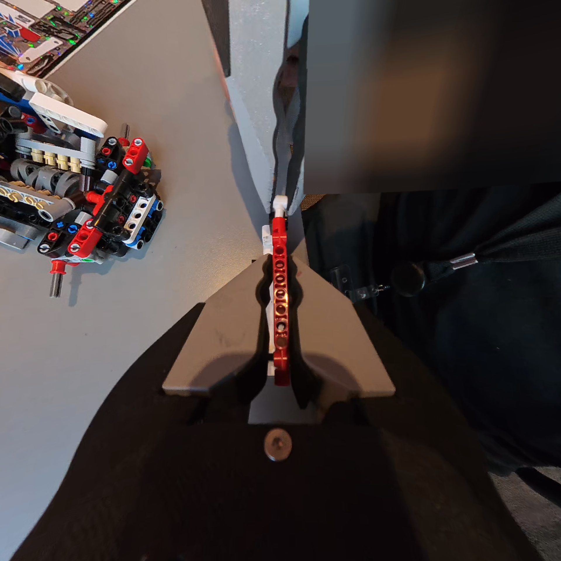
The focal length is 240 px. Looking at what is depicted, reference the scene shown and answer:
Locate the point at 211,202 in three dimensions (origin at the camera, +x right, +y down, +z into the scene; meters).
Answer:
(-0.054, -0.062, 0.186)

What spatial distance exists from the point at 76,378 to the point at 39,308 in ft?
0.173

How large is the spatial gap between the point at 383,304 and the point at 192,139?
23.6 cm

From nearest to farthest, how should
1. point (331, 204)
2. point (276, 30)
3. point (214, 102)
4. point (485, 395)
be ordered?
point (276, 30)
point (485, 395)
point (214, 102)
point (331, 204)

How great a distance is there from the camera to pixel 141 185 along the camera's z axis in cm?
15.6

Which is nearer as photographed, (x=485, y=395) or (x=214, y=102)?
(x=485, y=395)

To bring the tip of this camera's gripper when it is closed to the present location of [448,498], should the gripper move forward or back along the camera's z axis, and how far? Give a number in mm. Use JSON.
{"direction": "back", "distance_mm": 110}

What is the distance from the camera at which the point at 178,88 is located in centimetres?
20.9

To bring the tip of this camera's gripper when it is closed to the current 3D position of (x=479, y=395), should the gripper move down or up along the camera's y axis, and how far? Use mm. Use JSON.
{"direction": "down", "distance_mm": 109}

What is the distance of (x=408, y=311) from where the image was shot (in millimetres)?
225

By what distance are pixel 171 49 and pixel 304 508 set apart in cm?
32.9

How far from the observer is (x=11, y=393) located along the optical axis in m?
0.140

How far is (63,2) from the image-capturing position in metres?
0.219

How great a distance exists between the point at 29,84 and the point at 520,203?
0.312 metres

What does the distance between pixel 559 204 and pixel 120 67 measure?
0.343 m

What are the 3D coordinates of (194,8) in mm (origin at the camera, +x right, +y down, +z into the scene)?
(-86, -272, 235)

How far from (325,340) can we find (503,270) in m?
0.162

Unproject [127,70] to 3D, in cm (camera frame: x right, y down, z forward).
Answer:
(-13.6, -18.6, 20.8)

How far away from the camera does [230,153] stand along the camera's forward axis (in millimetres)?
199

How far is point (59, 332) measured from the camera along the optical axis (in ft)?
0.496

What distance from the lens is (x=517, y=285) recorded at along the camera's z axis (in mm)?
155

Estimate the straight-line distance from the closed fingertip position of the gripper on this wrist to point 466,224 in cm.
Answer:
14.6

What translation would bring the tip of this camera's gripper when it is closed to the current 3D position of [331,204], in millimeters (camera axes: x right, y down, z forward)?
(62, -76, 132)

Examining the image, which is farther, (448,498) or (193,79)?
(193,79)

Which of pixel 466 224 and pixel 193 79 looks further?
pixel 193 79

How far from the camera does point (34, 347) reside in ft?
0.484

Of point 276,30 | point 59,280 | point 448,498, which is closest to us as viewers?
point 448,498
